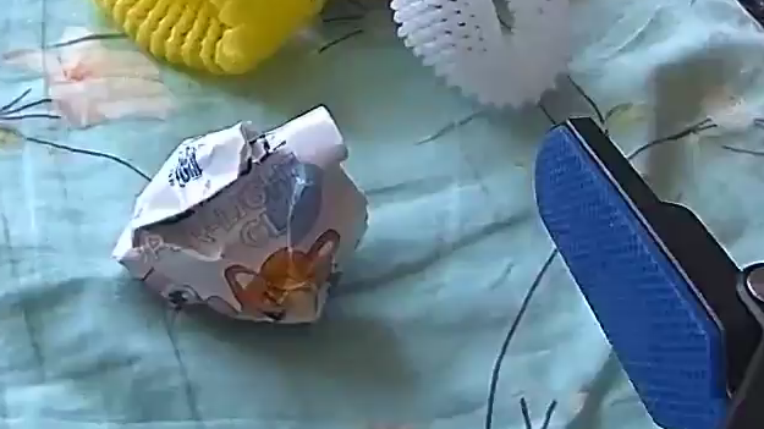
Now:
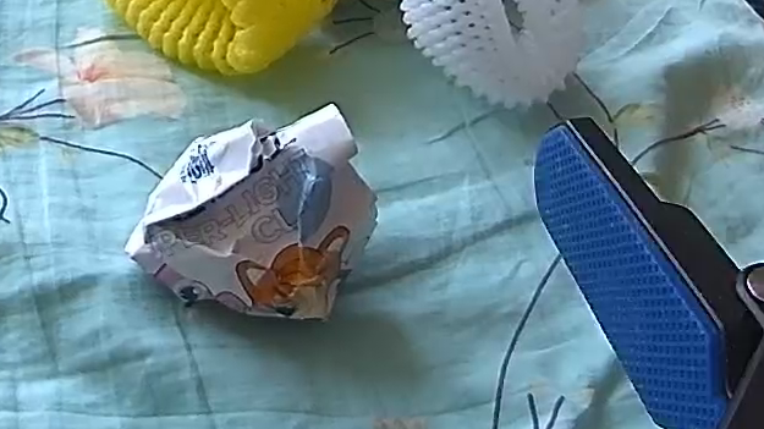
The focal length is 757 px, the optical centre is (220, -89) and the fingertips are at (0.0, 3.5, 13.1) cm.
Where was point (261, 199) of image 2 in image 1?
[249, 203]
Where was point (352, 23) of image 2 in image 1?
[341, 22]
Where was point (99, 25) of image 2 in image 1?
[86, 23]
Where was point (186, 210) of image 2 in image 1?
[174, 214]
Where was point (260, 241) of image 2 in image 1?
[249, 245]
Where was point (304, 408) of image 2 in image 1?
[294, 415]
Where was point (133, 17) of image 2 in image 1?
[121, 16]
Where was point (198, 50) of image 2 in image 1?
[186, 50]
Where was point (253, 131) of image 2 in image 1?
[242, 133]
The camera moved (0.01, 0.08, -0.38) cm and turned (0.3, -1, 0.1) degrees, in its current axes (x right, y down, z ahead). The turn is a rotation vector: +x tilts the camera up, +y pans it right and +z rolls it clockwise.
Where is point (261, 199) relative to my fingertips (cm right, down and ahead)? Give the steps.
In image 1: (249, 203)
Lens distortion: too large to triangulate
Depth by eye ~ 19.9 cm
Right of the camera ~ 1.1 cm
Down from the camera ~ 8.0 cm
From the fingertips = (right, down, depth) - fingertips = (1.1, 8.0, 19.9) - (0.0, 3.5, 13.1) = (1.1, 4.5, 6.8) cm
If I closed now, would that point be between the fingertips? no
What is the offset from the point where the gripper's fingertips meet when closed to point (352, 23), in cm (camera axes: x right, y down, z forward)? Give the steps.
In image 1: (341, 22)
Lens distortion: small
Corrected for the turn = (341, 22) rotated by (-0.3, 1, -0.1) degrees = (355, 26)
Disparity in x = 355 - 352 = 3 px, too small to triangulate
Depth by eye ~ 34.5 cm
Right of the camera = (x - centre x) * depth / focal length = (352 - 220) * 34.5 / 757 = 6.0 cm
Down from the camera = (y - centre y) * depth / focal length = (23 - (-89)) * 34.5 / 757 = 5.1 cm
From the fingertips = (right, down, depth) - fingertips = (6.0, 5.1, 34.5) - (0.0, 3.5, 13.1) = (6.0, 1.6, 21.4) cm
If I closed now, would that point be between the fingertips? no
